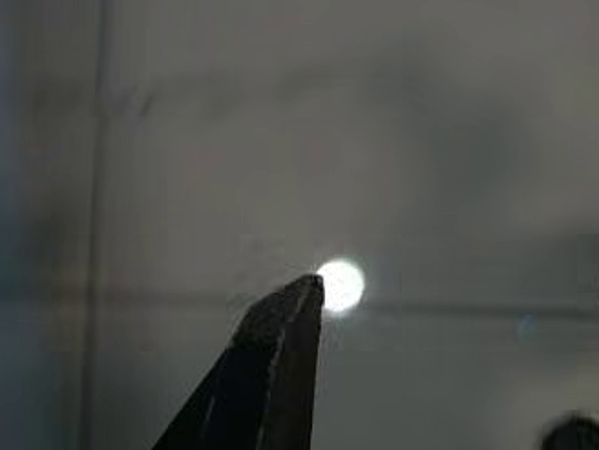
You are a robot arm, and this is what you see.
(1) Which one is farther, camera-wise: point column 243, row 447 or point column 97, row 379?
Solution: point column 97, row 379
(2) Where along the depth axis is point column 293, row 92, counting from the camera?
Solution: 68.7 cm
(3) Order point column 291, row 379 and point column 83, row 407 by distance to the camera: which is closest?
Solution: point column 291, row 379
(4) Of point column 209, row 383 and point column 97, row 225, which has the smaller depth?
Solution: point column 209, row 383
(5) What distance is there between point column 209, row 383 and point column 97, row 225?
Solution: 69.1 cm
